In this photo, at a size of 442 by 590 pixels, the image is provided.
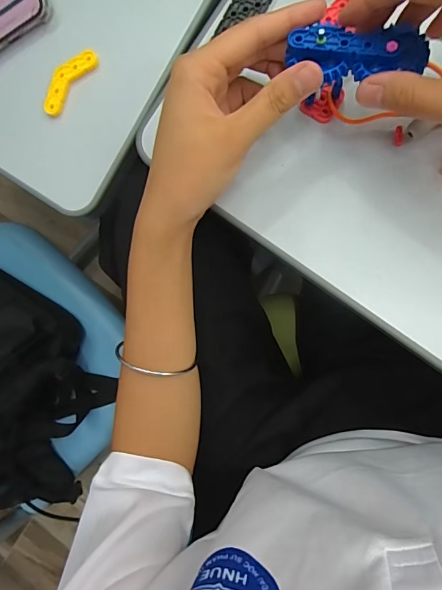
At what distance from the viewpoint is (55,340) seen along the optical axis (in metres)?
0.550

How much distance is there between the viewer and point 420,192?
0.267 m

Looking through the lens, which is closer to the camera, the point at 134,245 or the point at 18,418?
the point at 134,245

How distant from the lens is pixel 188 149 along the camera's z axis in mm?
227

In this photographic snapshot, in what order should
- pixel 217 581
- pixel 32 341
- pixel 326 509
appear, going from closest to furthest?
pixel 217 581, pixel 326 509, pixel 32 341

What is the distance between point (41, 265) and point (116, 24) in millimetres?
360

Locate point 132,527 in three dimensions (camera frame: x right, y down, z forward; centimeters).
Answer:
(-6.0, 15.8, 26.5)

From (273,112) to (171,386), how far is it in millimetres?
208

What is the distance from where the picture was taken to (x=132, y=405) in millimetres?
309

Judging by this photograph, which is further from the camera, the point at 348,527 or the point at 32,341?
the point at 32,341

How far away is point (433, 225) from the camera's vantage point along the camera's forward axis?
26.6cm

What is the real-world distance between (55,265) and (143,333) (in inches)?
16.74

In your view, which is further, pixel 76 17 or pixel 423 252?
pixel 76 17

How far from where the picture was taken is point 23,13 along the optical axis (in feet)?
1.009

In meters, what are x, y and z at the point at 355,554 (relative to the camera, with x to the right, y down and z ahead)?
(0.077, 0.149, 0.224)

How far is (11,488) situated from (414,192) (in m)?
0.691

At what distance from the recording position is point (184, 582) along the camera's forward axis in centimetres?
23.4

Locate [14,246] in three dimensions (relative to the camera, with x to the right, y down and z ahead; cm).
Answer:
(-33.5, -7.9, 63.3)

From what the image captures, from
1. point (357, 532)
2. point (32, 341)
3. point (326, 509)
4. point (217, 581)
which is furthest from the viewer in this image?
point (32, 341)

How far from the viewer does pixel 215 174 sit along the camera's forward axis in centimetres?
23.3

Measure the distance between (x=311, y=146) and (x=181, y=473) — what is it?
0.896ft

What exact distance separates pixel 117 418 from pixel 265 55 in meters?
0.287

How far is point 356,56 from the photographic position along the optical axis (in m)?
0.217
